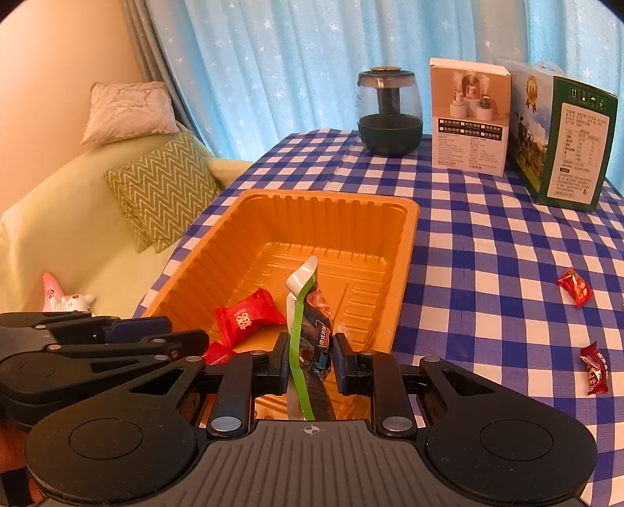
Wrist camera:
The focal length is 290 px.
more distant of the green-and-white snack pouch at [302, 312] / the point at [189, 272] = point at [189, 272]
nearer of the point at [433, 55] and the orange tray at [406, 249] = orange tray at [406, 249]
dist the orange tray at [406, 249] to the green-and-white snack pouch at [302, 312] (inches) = 5.4
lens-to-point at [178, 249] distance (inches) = 16.0
